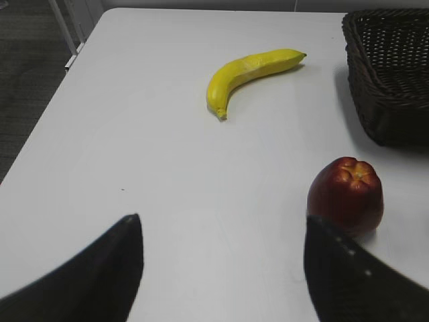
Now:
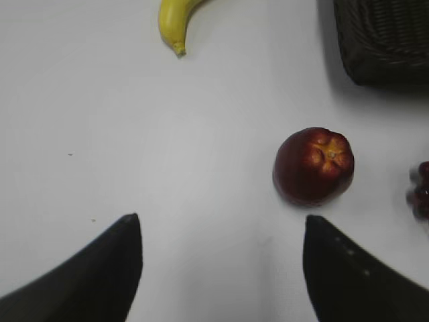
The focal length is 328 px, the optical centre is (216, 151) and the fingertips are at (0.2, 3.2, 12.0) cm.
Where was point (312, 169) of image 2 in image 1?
[342, 186]
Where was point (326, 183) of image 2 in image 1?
[357, 202]
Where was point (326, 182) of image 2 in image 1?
[356, 200]
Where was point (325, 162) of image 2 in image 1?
[353, 180]
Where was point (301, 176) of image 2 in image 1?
[332, 195]
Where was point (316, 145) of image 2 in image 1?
[344, 167]
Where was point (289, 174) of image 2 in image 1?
[321, 196]
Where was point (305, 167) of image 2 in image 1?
[335, 186]
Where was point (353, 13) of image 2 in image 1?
[363, 73]
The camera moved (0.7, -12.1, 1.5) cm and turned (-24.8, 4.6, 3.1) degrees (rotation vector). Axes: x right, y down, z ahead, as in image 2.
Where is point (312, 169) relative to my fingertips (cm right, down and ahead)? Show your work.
Match in image 1: (342, 186)
Lens distortion: small
Corrected for the turn = (342, 186) rotated by (24.8, -4.6, -3.1) degrees = (316, 34)
Shift in y = 34 − 169 = -135 px
Pixels from centre = 34 − 151 = -117 px
Depth = (focal length × move down − pixels from centre × move ahead) ÷ shift = (328 × (-12.1) − (-117) × 1.5) ÷ (-135) = (-3968.8 − (-175.5)) ÷ (-135) = -3793.3 ÷ (-135) = 28.1 cm
Right of the camera = (x − centre x) × depth ÷ focal length = (312 − 216) × 28.1 ÷ 328 = 8.2 cm
Down from the camera = (y − centre y) × depth ÷ focal length = (169 − 151) × 28.1 ÷ 328 = 1.5 cm
Offset = (right, down, depth) − fingertips = (8.2, 1.5, 28.1) − (0.2, 3.2, 12.0) = (8.0, -1.7, 16.1) cm
Is that point where the fingertips would close? no
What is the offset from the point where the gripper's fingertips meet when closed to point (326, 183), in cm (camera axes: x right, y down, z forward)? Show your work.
Match in image 1: (357, 202)
Lens distortion: small
Corrected for the turn = (357, 202) rotated by (24.8, -4.6, -3.1) degrees = (329, 51)
Shift in y = 51 − 183 = -132 px
Pixels from centre = 51 − 151 = -100 px
Depth = (focal length × move down − pixels from centre × move ahead) ÷ shift = (328 × (-12.1) − (-100) × 1.5) ÷ (-132) = (-3968.8 − (-150)) ÷ (-132) = -3818.8 ÷ (-132) = 28.9 cm
Right of the camera = (x − centre x) × depth ÷ focal length = (326 − 216) × 28.9 ÷ 328 = 9.7 cm
Down from the camera = (y − centre y) × depth ÷ focal length = (183 − 151) × 28.9 ÷ 328 = 2.8 cm
Offset = (right, down, depth) − fingertips = (9.7, 2.8, 28.9) − (0.2, 3.2, 12.0) = (9.5, -0.4, 16.9) cm
Is that point where the fingertips would close? no
